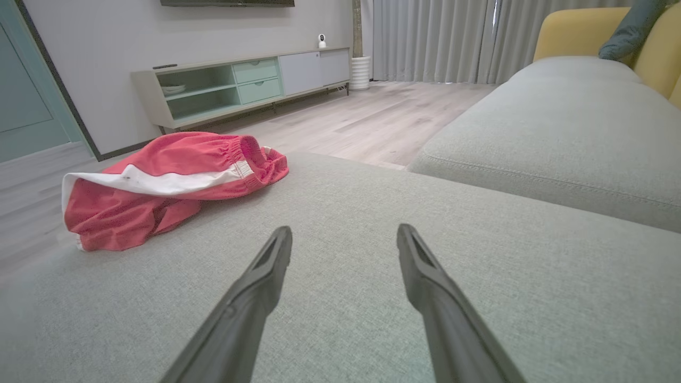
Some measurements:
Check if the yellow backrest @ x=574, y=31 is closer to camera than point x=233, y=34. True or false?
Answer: true
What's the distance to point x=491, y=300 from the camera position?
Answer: 17.7cm
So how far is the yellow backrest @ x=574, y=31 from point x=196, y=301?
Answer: 279.1cm
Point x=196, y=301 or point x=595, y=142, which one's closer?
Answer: point x=196, y=301
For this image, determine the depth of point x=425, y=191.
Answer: 33.1cm
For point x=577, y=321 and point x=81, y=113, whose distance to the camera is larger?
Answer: point x=81, y=113
